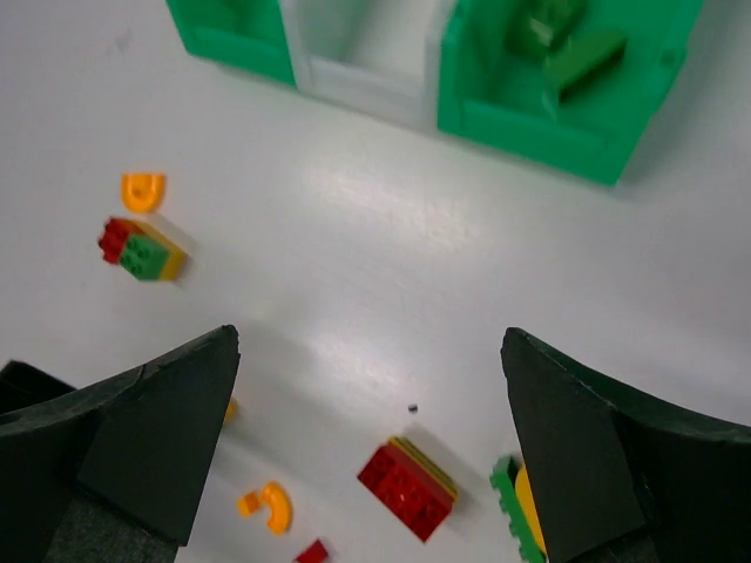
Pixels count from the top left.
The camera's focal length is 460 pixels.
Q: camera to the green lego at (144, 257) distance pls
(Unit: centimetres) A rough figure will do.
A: 40 cm.
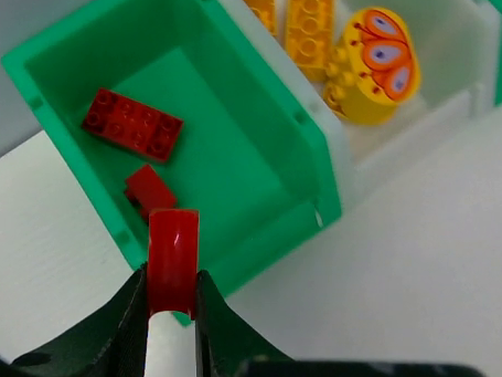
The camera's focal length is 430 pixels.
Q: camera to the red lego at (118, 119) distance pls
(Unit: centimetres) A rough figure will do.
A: 29 cm.
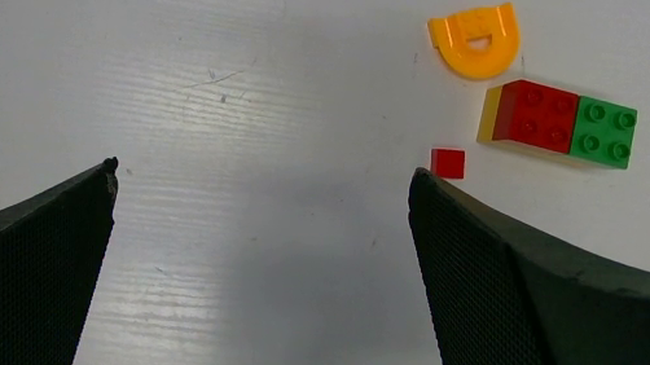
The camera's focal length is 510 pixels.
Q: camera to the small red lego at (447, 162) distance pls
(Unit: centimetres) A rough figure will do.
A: 28 cm.
